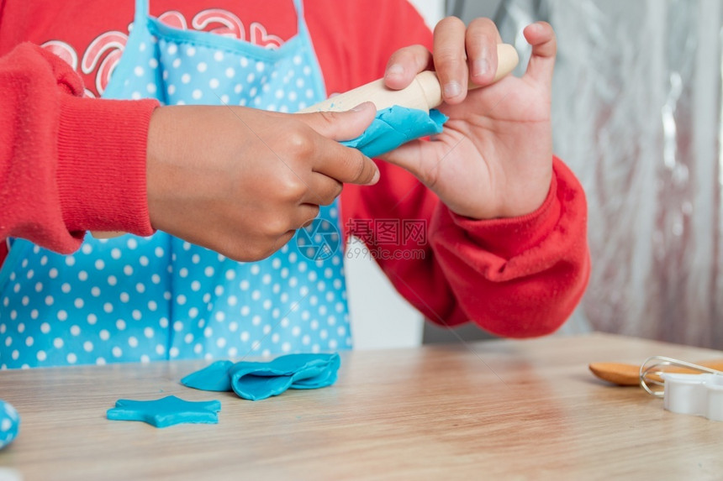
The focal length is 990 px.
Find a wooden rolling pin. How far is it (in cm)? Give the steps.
Position in the image: (400, 97)
Edges: (94, 232), (514, 50)
Size in the image = sqrt((514 - 94)^2 + (232 - 50)^2) = 458 px
True size ≈ 24.5 cm
Depth = focal length * true size / size in the image = 990 * 24.5 / 458 = 53.0 cm
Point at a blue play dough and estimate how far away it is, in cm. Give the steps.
Position in the image: (266, 375)
Edges: (182, 382), (337, 370)
Size in the image = sqrt((337 - 182)^2 + (382 - 370)^2) = 155 px
True size ≈ 7.6 cm
Depth = focal length * true size / size in the image = 990 * 7.6 / 155 = 48.5 cm
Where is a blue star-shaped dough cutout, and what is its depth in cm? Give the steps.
Position in the image: (166, 411)
Edges: (108, 410), (220, 410)
Size in the image = 220 - 108 = 112 px
True size ≈ 4.9 cm
Depth = focal length * true size / size in the image = 990 * 4.9 / 112 = 43.3 cm
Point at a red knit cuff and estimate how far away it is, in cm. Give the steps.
Position in the image: (103, 164)
Edges: (98, 99), (107, 230)
Size in the image = sqrt((107 - 98)^2 + (230 - 99)^2) = 131 px
True size ≈ 6.0 cm
Depth = focal length * true size / size in the image = 990 * 6.0 / 131 = 45.3 cm
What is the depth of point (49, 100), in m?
0.441
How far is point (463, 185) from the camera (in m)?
0.606
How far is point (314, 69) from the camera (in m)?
0.653
